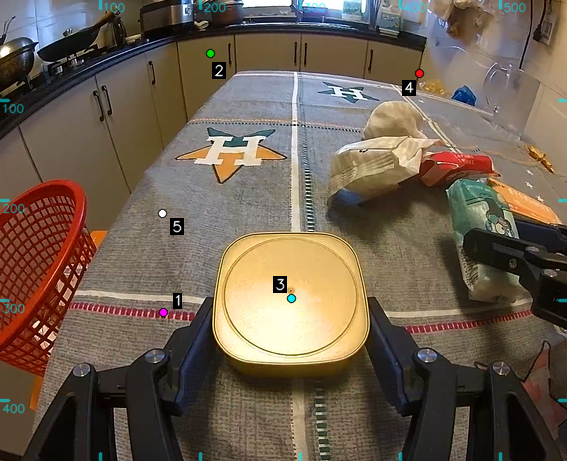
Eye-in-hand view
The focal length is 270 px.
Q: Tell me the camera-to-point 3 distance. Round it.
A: 11 centimeters.
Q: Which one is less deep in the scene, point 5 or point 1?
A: Point 1.
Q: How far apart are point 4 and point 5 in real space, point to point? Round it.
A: 162 centimeters.
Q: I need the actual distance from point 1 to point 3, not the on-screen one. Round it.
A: 7 centimeters.
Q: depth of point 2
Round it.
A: 125 centimeters.
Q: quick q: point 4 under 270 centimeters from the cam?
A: Yes.
